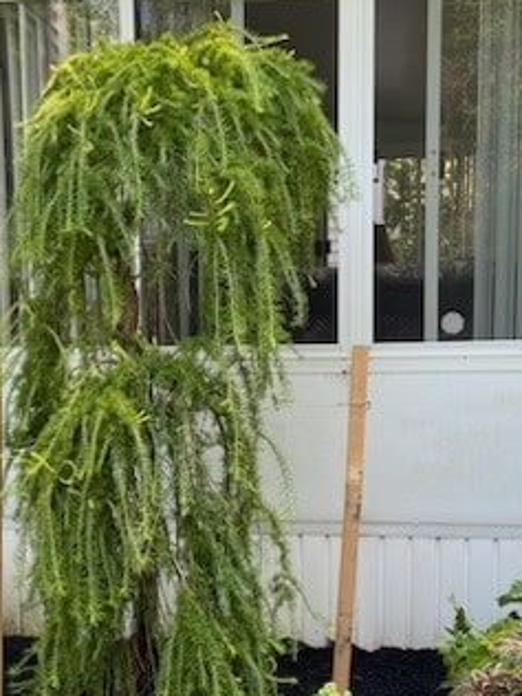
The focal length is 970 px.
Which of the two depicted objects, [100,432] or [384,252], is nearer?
[100,432]

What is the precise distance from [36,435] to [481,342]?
6.17 feet

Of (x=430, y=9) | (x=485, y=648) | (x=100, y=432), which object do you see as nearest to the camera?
(x=100, y=432)

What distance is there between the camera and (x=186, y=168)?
2.63 m

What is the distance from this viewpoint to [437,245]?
13.1ft

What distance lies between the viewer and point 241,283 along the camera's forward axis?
2.72 metres

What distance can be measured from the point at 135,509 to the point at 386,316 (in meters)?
1.69

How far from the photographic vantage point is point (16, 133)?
13.7 feet

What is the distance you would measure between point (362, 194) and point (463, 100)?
0.53 m

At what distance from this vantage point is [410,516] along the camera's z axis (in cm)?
399

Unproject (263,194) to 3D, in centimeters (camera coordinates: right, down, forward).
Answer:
(0, -41, 267)

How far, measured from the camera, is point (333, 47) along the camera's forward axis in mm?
4024

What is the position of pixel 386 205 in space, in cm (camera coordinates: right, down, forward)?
(50, -56, 400)

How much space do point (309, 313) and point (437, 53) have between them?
112 centimetres

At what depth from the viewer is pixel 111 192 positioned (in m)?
2.63

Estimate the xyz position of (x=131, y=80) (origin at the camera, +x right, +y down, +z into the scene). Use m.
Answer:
(-0.35, -0.71, 2.67)

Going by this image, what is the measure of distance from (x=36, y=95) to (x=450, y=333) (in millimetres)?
1987

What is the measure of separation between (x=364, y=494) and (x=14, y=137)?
2.11 m

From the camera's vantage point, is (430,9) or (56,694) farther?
(430,9)

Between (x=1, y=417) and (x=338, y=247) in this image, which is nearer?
(x=1, y=417)

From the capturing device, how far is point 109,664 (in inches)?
116

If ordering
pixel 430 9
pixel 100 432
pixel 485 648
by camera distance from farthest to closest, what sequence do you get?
pixel 430 9, pixel 485 648, pixel 100 432

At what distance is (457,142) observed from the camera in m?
3.97
